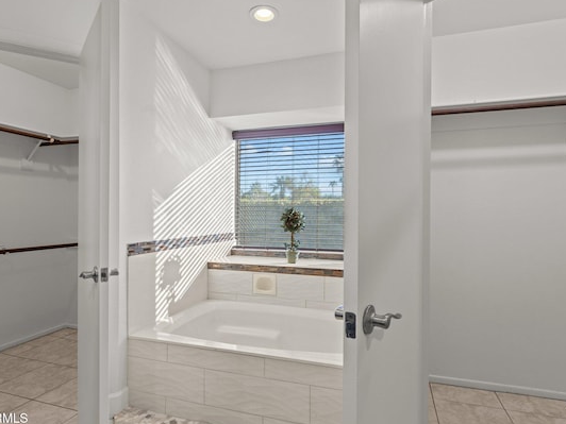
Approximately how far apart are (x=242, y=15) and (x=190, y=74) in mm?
698

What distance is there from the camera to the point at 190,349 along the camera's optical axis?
1824 mm

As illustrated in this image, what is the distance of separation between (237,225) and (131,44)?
178 centimetres

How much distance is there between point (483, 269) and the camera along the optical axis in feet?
7.19

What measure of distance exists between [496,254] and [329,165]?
147cm

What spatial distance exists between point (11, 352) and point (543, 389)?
382cm

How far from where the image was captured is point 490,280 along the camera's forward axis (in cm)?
217

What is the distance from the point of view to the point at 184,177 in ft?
8.27

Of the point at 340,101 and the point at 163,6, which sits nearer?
the point at 163,6

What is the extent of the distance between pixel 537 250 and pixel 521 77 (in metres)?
1.11

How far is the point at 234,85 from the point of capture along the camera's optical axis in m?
2.78

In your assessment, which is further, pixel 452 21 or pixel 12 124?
pixel 12 124

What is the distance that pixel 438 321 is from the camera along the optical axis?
2276 millimetres

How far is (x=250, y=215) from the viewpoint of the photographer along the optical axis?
3.23 m

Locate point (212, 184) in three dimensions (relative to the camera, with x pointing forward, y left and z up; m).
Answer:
(2.91, 0.62, 0.24)

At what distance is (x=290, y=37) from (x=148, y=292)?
1.98 meters

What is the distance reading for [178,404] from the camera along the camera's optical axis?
184 centimetres

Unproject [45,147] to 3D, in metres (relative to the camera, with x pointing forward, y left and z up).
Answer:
(2.88, 2.04, 0.56)

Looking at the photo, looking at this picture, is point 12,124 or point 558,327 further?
point 12,124

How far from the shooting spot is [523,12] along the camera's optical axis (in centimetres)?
192

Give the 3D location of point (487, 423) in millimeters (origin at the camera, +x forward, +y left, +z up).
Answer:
(1813, -1150, -1188)
